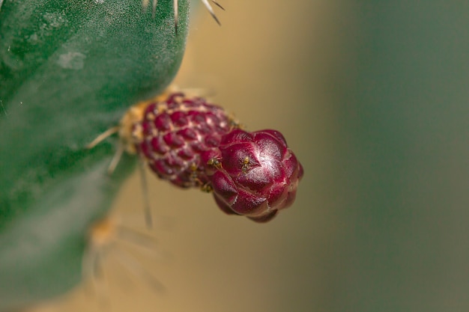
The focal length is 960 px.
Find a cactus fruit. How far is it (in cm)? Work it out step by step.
Pixel: (214, 154)
Edges: (127, 114), (295, 193)
Size in the image = √((295 - 127)² + (193 - 114)²) = 186 px
True size ≈ 3.2 cm
Depth = focal length · true size / size in the image = 960 · 3.2 / 186 = 16.5 cm
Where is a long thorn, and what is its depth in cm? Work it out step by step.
Pixel: (145, 195)
Edges: (141, 158), (150, 228)
Size in the image = √((150 - 141)² + (228 - 158)²) = 71 px
True size ≈ 1.4 cm
Depth = focal length · true size / size in the image = 960 · 1.4 / 71 = 18.9 cm
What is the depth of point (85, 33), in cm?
16.1
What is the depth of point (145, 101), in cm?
17.6
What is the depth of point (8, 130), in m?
0.172
